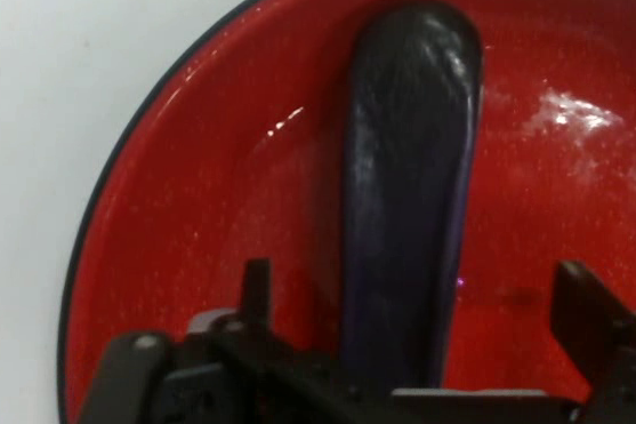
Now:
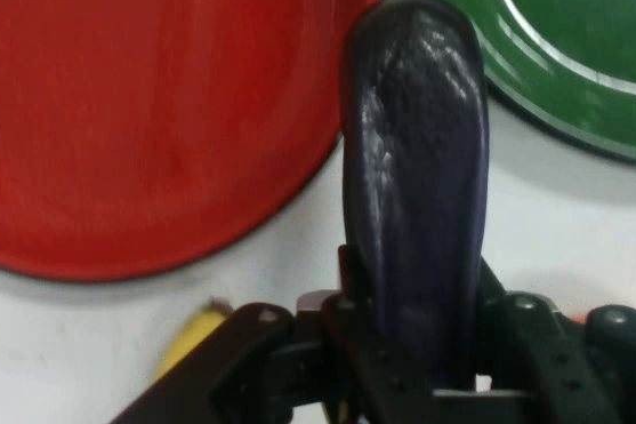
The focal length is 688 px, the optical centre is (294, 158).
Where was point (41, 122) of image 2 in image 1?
out of view
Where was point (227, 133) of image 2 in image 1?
out of view
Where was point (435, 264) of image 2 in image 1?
moved
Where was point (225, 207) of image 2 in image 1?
out of view
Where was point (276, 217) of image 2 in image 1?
out of view
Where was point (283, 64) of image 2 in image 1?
out of view
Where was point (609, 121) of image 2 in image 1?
out of view
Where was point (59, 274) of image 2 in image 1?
out of view
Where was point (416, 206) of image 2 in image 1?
moved
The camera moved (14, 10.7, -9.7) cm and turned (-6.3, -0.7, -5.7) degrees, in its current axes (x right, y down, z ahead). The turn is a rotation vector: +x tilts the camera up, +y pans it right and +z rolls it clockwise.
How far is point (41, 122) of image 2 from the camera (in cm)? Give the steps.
Same point in image 1: out of view, so can't triangulate
Depth ≈ 31.9 cm
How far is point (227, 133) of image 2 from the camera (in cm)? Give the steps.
Same point in image 1: out of view, so can't triangulate
Depth ≈ 30.7 cm
